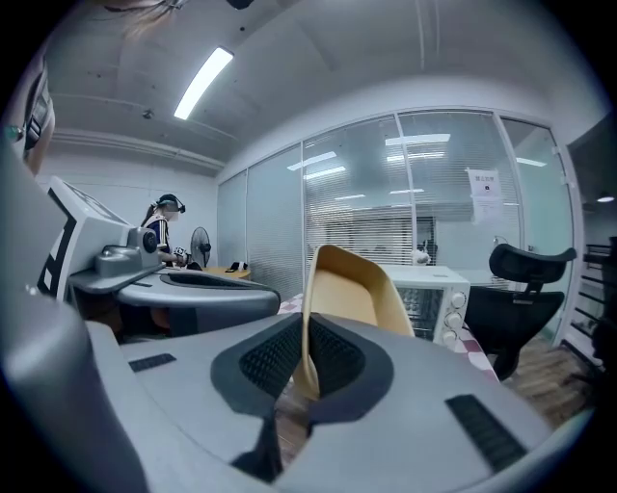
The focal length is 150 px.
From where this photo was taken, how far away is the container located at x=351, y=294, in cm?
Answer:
The depth of the container located at x=351, y=294 is 18.2 centimetres.
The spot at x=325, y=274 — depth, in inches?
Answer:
The distance from the camera to the spot at x=325, y=274 is 7.4 inches.
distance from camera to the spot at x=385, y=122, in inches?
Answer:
Seen from the camera, the spot at x=385, y=122 lies at a depth of 41.4 inches.
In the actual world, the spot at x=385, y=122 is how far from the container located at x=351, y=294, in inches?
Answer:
Measured point to point, the spot at x=385, y=122 and the container located at x=351, y=294 are 64.7 inches apart.
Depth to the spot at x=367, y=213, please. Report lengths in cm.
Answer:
The camera sees the spot at x=367, y=213 at a depth of 122.4 centimetres.
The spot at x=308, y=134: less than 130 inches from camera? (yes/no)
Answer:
Yes.
